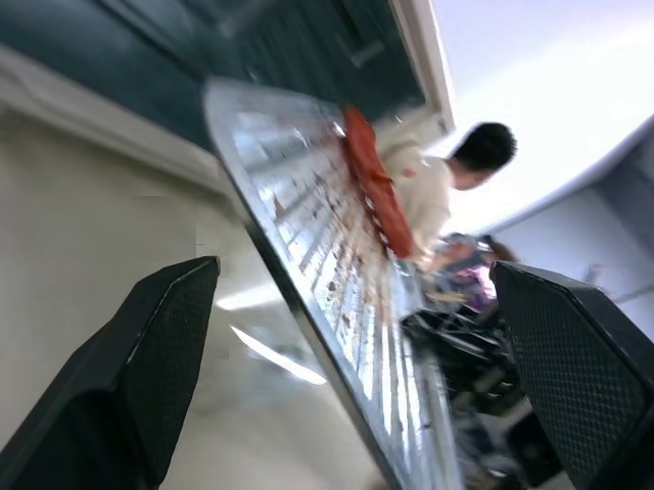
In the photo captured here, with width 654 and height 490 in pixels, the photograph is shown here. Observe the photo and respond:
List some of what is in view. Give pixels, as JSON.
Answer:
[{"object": "person", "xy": [450, 184]}]

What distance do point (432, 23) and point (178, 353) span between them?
0.286m

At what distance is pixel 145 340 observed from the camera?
0.066m

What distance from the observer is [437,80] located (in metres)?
0.315

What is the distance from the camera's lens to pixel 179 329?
77mm

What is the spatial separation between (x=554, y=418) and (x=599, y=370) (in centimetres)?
1.6

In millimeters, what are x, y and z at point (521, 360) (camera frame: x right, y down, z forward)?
(43, 25, 88)

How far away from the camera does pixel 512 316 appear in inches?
3.66

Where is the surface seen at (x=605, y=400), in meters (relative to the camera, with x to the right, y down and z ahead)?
(0.044, 0.025, 0.063)

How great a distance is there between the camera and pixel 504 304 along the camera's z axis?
97 mm

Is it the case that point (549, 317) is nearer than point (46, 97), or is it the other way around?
point (549, 317)

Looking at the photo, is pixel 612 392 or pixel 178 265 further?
pixel 178 265

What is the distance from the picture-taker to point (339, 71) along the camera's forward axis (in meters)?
0.377

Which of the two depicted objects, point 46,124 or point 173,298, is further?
point 46,124

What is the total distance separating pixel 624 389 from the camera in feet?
0.196

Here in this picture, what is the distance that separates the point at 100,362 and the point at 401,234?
9.39 inches

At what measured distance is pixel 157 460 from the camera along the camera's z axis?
67 mm

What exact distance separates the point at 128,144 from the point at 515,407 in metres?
0.244
